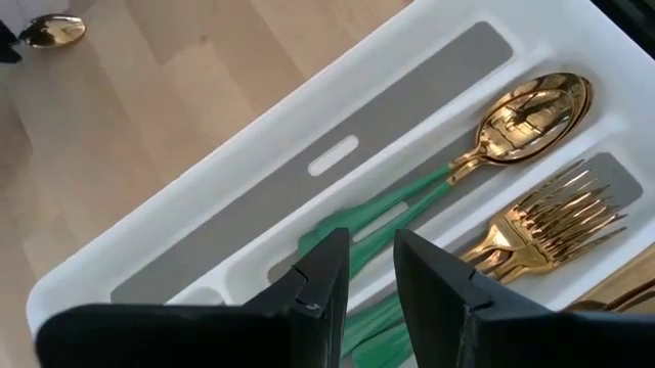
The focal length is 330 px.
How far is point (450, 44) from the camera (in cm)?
23.2
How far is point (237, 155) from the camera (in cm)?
21.1
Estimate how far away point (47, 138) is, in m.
0.292
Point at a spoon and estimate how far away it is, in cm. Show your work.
Position in the image: (53, 30)
Opposite edges: (23, 31), (85, 31)
Size in pixels = 85 - 23 = 62 px
True size ≈ 5.3 cm
Distance = focal length * true size / size in pixels = 330 * 5.3 / 62 = 28.2 cm
